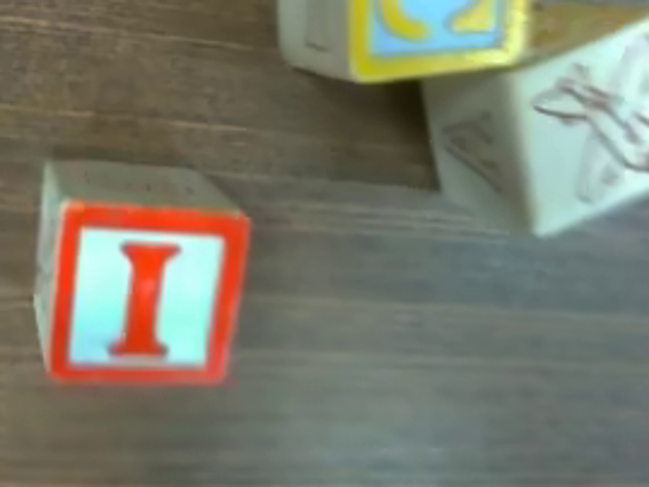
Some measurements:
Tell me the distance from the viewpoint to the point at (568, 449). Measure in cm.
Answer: 20.8
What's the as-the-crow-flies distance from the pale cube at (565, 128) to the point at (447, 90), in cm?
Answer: 2.3
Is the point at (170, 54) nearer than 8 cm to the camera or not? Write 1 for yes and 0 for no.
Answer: 0
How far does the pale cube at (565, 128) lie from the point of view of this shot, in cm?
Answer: 13.8
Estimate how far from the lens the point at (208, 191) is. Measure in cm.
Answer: 13.2
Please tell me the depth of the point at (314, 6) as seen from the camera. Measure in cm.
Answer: 12.8
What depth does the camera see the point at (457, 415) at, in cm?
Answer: 19.1
